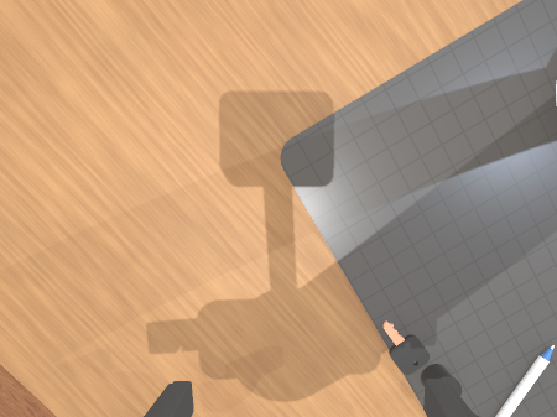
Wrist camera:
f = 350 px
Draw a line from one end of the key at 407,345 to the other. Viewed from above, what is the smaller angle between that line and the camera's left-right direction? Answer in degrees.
53
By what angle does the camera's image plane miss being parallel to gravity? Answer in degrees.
87
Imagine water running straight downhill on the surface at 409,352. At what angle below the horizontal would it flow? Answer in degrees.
0
